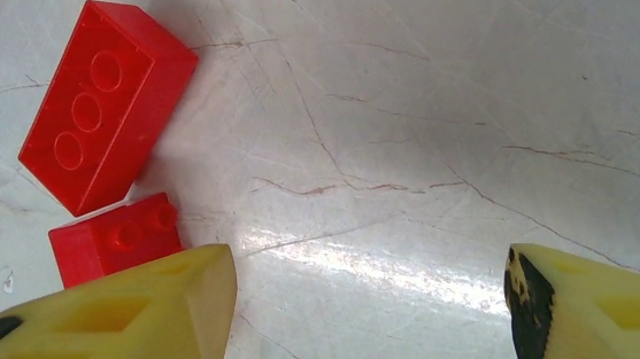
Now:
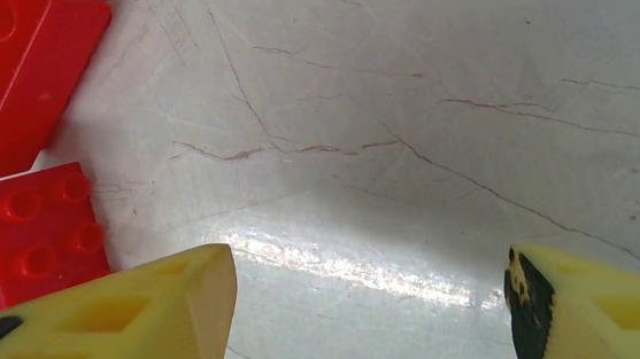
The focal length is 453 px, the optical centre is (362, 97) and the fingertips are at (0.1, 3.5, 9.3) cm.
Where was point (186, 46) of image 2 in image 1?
[265, 92]
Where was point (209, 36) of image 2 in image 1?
[286, 83]
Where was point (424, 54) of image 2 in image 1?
[487, 105]
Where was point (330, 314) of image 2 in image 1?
[398, 336]
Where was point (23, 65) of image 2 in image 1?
[129, 114]
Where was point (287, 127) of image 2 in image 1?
[359, 167]
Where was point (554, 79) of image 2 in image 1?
[610, 130]
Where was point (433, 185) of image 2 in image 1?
[496, 222]
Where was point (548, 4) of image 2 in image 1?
[604, 62]
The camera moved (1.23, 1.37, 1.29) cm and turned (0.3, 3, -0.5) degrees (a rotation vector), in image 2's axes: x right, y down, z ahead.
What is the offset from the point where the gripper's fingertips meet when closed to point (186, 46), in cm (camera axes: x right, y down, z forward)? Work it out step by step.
In image 1: (265, 92)
Lens distortion: small
Without the rotation = (265, 92) rotated by (-0.3, -3, 0.5) degrees = (240, 93)
Disparity in x = 240 - 186 = 54 px
Pixels from centre = 240 - 362 = -122 px
Depth = (focal length × move right - pixels from centre × move ahead) / disparity = (453 × 1.23 - (-122) × 1.29) / 54 = (557.19 - (-157.38)) / 54 = 714.57 / 54 = 13.2 cm
Right of the camera = (x - centre x) × depth / focal length = (186 - 362) × 13.2 / 453 = -5.1 cm
Down from the camera = (y - centre y) × depth / focal length = (46 - 97) × 13.2 / 453 = -1.5 cm
From the fingertips = (right, down, depth) - fingertips = (-5.1, -1.5, 13.2) - (0.1, 3.5, 9.3) = (-5.2, -5.0, 3.9) cm
Between the fingers? no
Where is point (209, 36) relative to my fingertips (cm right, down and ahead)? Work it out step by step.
In image 1: (286, 83)
Lens distortion: small
Without the rotation = (286, 83) rotated by (-0.3, -3, 0.5) degrees = (262, 84)
Disparity in x = 262 - 209 = 53 px
Pixels from centre = 262 - 362 = -100 px
Depth = (focal length × move right - pixels from centre × move ahead) / disparity = (453 × 1.23 - (-100) × 1.29) / 53 = (557.19 - (-129)) / 53 = 686.19 / 53 = 12.9 cm
Right of the camera = (x - centre x) × depth / focal length = (209 - 362) × 12.9 / 453 = -4.4 cm
Down from the camera = (y - centre y) × depth / focal length = (36 - 97) × 12.9 / 453 = -1.7 cm
From the fingertips = (right, down, depth) - fingertips = (-4.4, -1.7, 12.9) - (0.1, 3.5, 9.3) = (-4.5, -5.2, 3.6) cm
Between the fingers? no
